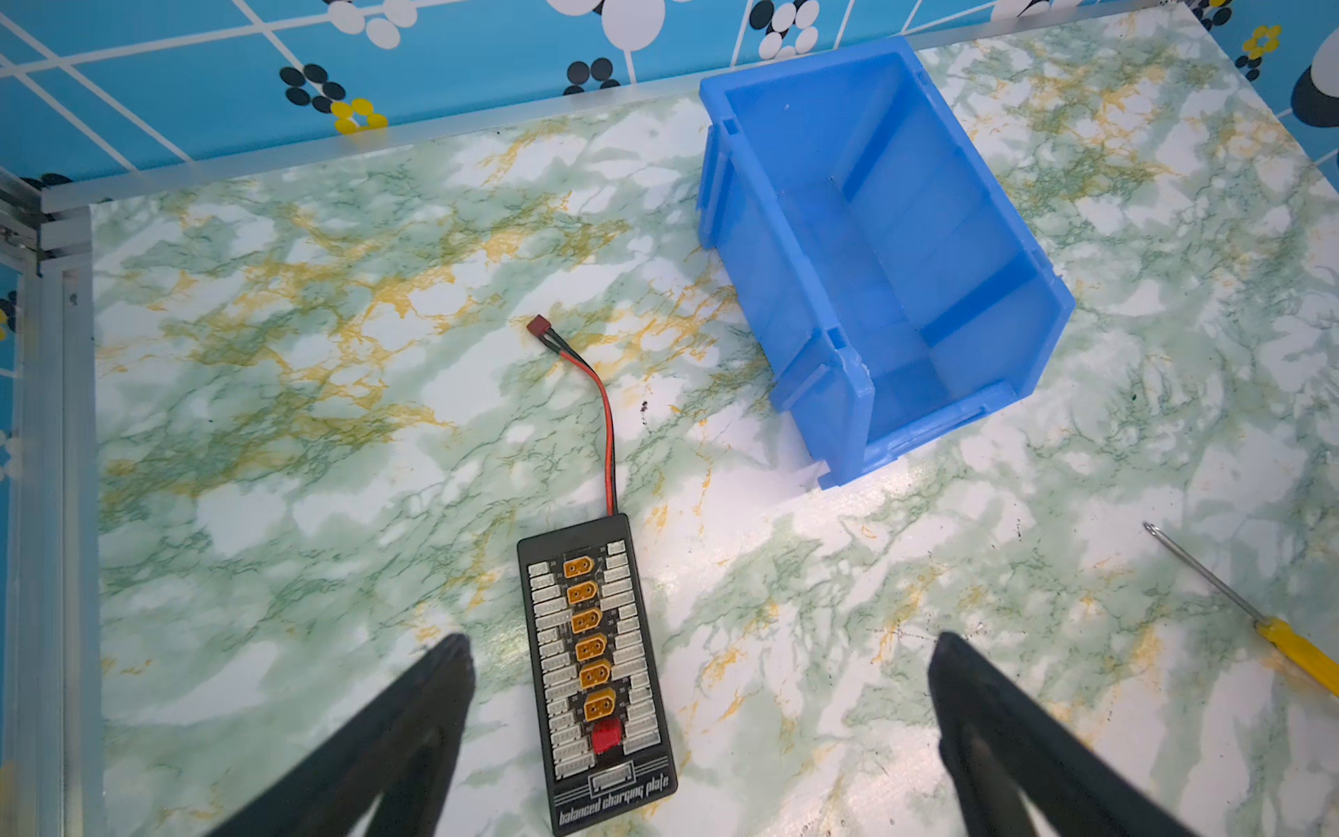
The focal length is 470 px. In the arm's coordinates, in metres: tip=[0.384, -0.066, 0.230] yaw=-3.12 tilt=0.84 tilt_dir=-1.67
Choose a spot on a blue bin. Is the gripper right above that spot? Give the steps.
Blue bin: pixel (904, 298)
Going straight down, the gripper lands at: (640, 610)
Error right in the image ~ 0.206 m
Error up in the image ~ 0.219 m
Image right, in the arm's axes = (cos(yaw), sin(yaw)) = (cos(-3.12), sin(-3.12)) = (-1.000, -0.022)
Image up, in the arm's axes = (-sin(yaw), cos(yaw)) = (0.022, -1.000)
Move = error right * image right + error up * image up = 0.206 * (-1.000, -0.022) + 0.219 * (0.022, -1.000) = (-0.201, -0.224) m
Target = tip + move = (0.384, -0.066) + (-0.201, -0.224) = (0.183, -0.290) m
Distance to move = sqrt((-0.201)**2 + (-0.224)**2) = 0.301 m
Lined up (within 0.02 m)? 0.301 >= 0.02, so no
